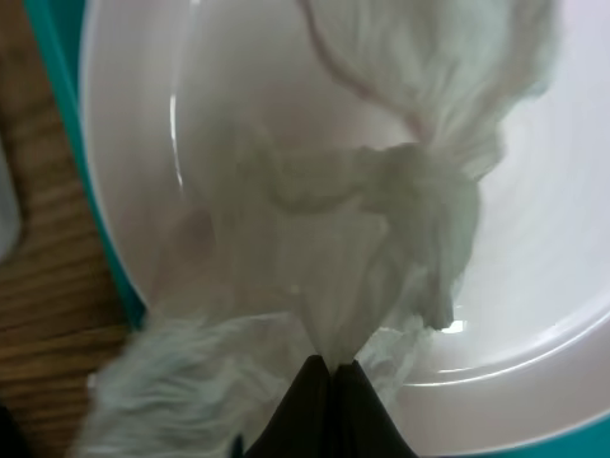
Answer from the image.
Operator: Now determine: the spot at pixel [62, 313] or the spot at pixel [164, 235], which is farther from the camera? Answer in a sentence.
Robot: Between the spot at pixel [62, 313] and the spot at pixel [164, 235], the one lying at greater depth is the spot at pixel [62, 313].
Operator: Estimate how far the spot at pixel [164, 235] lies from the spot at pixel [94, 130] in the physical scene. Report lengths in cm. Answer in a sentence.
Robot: The estimated distance from the spot at pixel [164, 235] to the spot at pixel [94, 130] is 3.4 cm.
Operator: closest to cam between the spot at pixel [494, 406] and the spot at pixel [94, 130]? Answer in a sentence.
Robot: Weighing the spot at pixel [494, 406] against the spot at pixel [94, 130] for camera distance, the nearer is the spot at pixel [94, 130].
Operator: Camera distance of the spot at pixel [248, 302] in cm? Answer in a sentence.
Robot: The camera sees the spot at pixel [248, 302] at a depth of 11.9 cm.
